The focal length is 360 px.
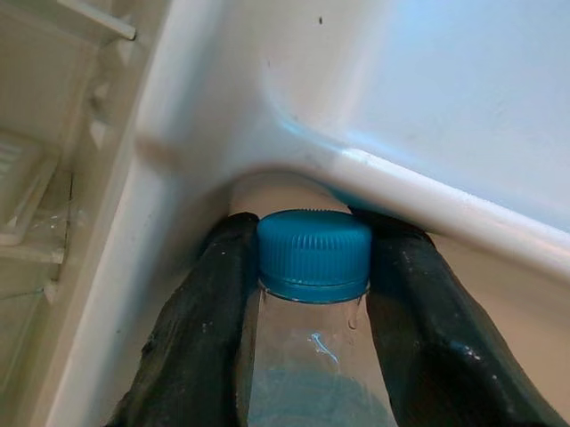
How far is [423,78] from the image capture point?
91 millimetres

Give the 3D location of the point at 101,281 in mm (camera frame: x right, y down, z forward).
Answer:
(-36, 15, 70)

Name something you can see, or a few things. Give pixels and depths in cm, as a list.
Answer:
- blue cap [313, 253]: 7.8 cm

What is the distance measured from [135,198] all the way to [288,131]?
30 mm

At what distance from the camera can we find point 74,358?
75mm

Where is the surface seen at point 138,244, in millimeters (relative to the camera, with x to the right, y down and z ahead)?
(-28, 7, 68)

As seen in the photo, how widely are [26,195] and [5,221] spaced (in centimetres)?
4.0

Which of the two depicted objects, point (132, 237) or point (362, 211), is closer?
point (132, 237)

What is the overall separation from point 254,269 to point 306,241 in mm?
14

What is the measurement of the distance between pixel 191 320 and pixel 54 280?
0.28 meters

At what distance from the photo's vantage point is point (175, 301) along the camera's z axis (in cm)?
6.5

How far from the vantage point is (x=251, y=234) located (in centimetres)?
8.5

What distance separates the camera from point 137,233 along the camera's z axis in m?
0.07

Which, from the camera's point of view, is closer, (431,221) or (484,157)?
(431,221)

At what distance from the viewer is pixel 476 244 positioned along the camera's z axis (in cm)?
7.0

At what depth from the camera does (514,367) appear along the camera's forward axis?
59mm

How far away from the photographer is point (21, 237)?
256mm
